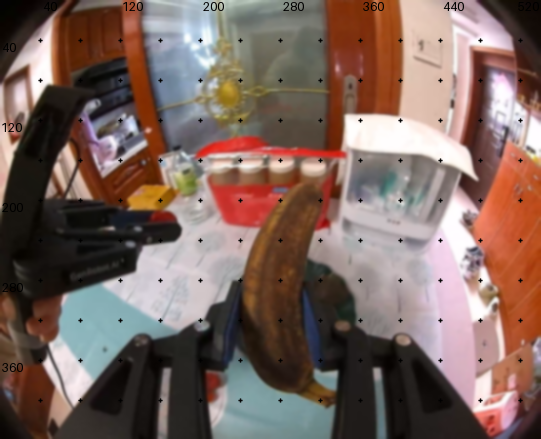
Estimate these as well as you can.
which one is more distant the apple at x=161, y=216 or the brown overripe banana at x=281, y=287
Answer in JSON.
{"answer": "apple"}
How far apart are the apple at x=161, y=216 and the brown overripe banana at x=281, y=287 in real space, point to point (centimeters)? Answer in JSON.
{"answer_cm": 13.2}
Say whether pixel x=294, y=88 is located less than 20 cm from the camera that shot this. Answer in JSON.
{"answer": false}
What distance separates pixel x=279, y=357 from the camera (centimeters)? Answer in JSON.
{"answer_cm": 9.1}
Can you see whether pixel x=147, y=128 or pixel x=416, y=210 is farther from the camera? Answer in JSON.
{"answer": "pixel x=147, y=128"}
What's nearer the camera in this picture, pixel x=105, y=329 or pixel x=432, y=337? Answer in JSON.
{"answer": "pixel x=432, y=337"}
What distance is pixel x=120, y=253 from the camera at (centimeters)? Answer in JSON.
{"answer_cm": 9.5}
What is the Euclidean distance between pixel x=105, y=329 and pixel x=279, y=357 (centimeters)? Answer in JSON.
{"answer_cm": 50.2}
